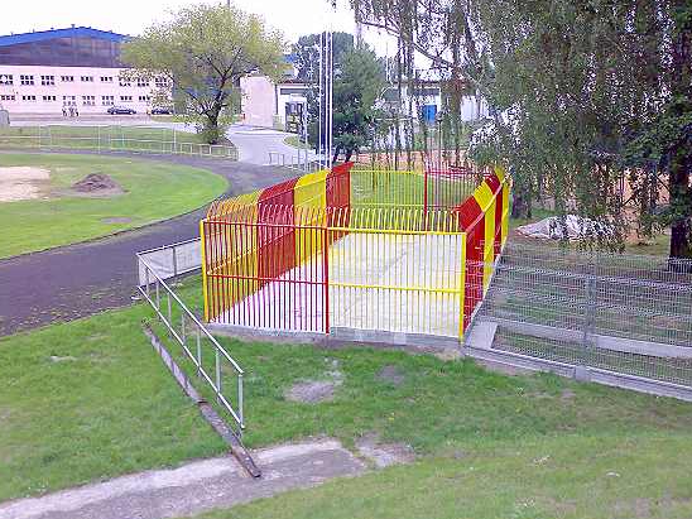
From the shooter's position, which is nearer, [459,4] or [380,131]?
[459,4]

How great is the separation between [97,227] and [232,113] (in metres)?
32.5

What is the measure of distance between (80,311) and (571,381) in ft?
30.4

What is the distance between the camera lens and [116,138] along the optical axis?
54958mm

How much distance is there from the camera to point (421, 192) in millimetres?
26028

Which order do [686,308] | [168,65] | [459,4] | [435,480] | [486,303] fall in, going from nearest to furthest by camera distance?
[435,480], [686,308], [486,303], [459,4], [168,65]

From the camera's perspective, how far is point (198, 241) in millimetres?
17042

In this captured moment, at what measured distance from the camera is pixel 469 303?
12.1m

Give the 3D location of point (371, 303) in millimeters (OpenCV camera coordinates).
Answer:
(484, 826, 13721)

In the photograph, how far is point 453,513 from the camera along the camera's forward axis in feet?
20.0

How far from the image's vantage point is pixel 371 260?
678 inches

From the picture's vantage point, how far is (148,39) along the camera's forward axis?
50.1 m

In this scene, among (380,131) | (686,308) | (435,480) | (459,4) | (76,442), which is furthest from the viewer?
(380,131)

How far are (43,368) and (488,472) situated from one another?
7.27m

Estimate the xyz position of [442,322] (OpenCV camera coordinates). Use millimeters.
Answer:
(1667, 1089, 12655)

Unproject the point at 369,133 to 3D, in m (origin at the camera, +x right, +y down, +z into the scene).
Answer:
(1.21, -6.53, 37.87)

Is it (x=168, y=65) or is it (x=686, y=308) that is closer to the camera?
(x=686, y=308)

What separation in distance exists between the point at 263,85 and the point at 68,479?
244ft

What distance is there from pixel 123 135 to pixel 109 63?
27610 millimetres

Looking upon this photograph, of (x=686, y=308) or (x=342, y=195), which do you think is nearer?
(x=686, y=308)

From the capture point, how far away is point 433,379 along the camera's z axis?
1068 cm

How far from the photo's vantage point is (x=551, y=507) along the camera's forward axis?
6073 mm

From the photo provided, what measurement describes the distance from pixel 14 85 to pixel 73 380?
74694 millimetres
